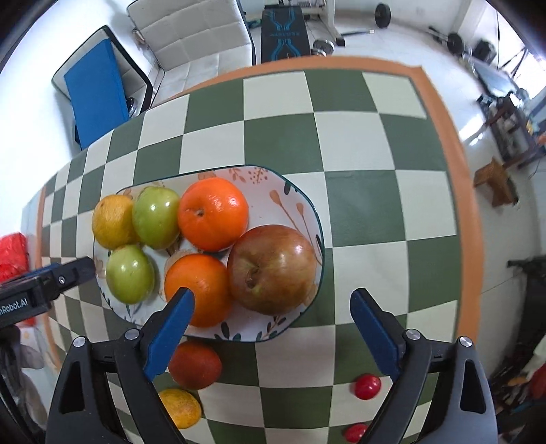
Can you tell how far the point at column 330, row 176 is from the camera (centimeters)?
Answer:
Its depth is about 19.9 cm.
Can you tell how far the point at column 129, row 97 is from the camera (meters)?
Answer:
Roughly 0.658 m from the viewpoint.
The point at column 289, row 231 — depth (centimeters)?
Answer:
About 14.4 cm.
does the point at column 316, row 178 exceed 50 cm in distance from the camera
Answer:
no
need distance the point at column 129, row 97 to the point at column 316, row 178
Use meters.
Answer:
Estimated: 1.022 m.
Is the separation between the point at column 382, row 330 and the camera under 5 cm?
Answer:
no
